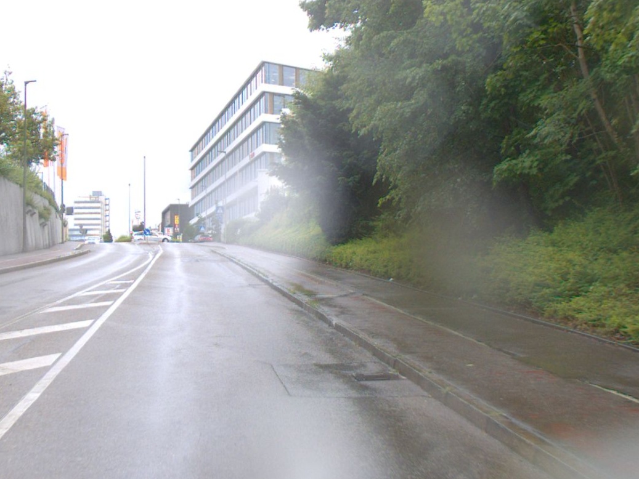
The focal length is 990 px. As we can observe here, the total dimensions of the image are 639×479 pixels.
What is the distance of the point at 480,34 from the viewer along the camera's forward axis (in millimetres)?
21156

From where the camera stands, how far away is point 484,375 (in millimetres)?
9669

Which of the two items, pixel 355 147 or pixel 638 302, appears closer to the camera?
pixel 638 302

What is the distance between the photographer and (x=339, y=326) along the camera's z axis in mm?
15413

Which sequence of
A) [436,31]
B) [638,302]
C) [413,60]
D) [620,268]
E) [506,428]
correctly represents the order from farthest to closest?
[413,60] > [436,31] > [620,268] > [638,302] > [506,428]

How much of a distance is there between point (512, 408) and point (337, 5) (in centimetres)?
2074

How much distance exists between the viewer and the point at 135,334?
46.6 feet

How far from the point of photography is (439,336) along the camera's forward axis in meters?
13.0

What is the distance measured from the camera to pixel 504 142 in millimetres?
21549

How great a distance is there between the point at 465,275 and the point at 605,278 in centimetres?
421

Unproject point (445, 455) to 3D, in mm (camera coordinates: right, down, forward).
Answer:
(851, 1396, 6837)

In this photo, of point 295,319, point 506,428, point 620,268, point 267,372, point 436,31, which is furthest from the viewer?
point 436,31

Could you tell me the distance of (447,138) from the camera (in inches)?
962

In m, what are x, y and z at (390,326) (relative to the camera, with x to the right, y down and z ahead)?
(1.03, 1.19, 14.50)

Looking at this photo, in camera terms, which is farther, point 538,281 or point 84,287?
point 84,287

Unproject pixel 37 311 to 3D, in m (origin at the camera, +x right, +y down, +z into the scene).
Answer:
(-4.98, 1.21, 17.28)

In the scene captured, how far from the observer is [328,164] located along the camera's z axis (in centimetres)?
3640

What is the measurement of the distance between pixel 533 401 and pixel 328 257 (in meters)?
29.0

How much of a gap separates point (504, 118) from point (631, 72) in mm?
6926

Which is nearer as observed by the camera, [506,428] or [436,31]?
[506,428]

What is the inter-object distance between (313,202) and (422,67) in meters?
20.4

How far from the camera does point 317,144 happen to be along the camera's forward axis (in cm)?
3668

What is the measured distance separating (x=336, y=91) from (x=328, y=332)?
2457 centimetres
